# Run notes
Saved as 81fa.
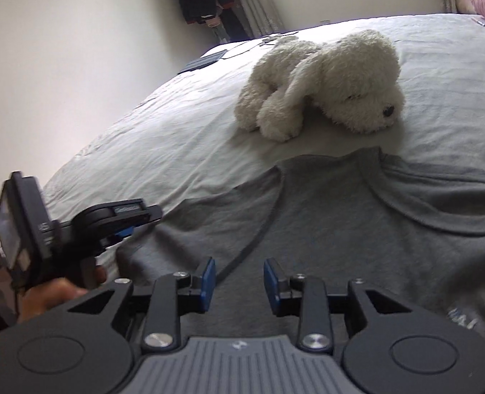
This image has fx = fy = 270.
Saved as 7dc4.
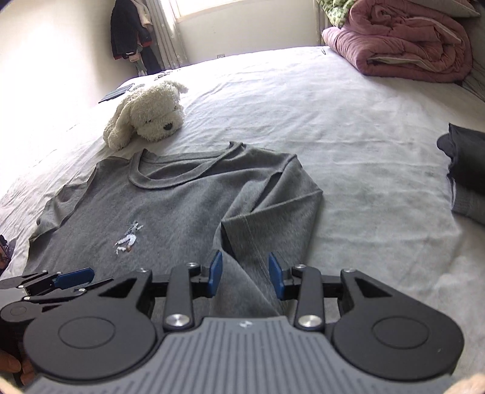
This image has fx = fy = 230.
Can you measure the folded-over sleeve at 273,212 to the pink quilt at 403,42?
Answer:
28.6 inches
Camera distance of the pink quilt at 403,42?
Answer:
17.2 inches
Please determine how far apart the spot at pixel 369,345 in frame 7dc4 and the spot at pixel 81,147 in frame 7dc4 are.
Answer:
33.3 inches
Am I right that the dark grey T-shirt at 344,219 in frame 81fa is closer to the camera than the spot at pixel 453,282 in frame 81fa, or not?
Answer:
Nope
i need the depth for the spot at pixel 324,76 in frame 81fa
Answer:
11.0 inches
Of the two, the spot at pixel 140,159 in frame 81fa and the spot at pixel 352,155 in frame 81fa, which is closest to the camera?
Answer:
The spot at pixel 352,155 in frame 81fa
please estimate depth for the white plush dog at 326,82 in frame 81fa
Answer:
10.9 inches
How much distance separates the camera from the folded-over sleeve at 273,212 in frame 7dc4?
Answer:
8.7 inches
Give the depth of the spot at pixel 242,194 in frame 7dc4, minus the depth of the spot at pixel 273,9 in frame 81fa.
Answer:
-63.5 inches
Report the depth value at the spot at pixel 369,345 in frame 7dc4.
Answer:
1.6 inches
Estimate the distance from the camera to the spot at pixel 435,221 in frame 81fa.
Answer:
7.2 inches
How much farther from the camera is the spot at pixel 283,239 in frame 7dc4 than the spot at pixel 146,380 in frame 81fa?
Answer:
6.3 inches
